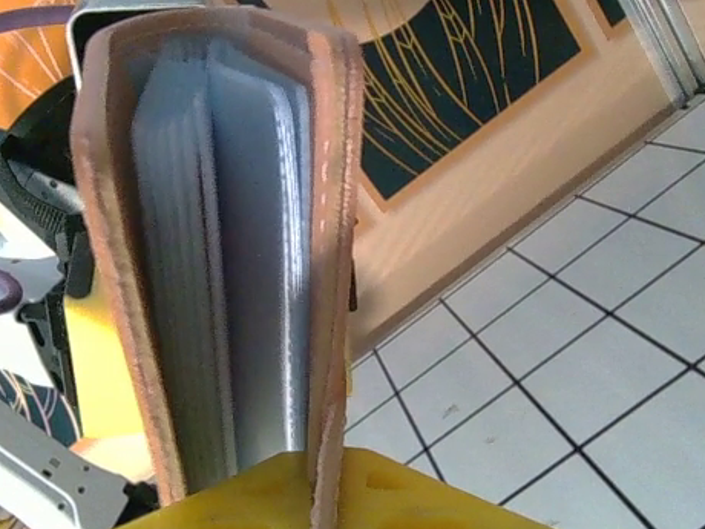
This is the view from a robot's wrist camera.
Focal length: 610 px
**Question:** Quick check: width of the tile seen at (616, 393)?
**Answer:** approximately 9.3 centimetres

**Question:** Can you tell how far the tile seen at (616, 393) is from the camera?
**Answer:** approximately 45.5 centimetres

